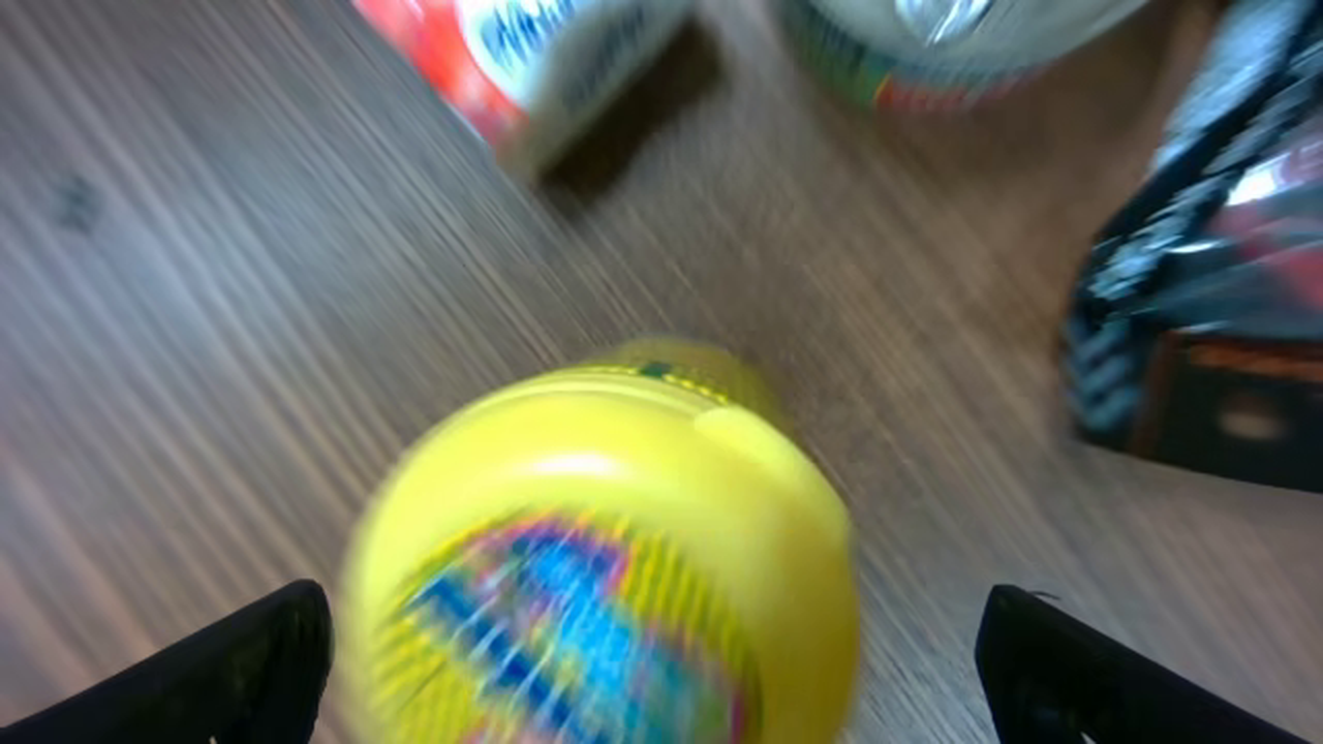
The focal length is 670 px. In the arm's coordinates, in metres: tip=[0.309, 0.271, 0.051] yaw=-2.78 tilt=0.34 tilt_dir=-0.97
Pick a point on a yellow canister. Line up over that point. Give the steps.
Yellow canister: at (600, 585)
Going straight down, the gripper lands at: (653, 616)
Error right in the image ≈ -0.003 m
Error up in the image ≈ 0.015 m
Image right, in the arm's axes = (cos(yaw), sin(yaw)) = (cos(-2.78), sin(-2.78)) = (-0.935, -0.354)
Image up, in the arm's axes = (-sin(yaw), cos(yaw)) = (0.354, -0.935)
Move = error right · image right + error up · image up = -0.003 · (-0.935, -0.354) + 0.015 · (0.354, -0.935) = (0.008, -0.013) m
Goal = tip + move = (0.309, 0.271) + (0.008, -0.013) = (0.317, 0.258) m
Distance to move = √(0.008² + (-0.013)²) = 0.015 m
Lined up already (within 0.02 m)? 0.015 < 0.02, so yes
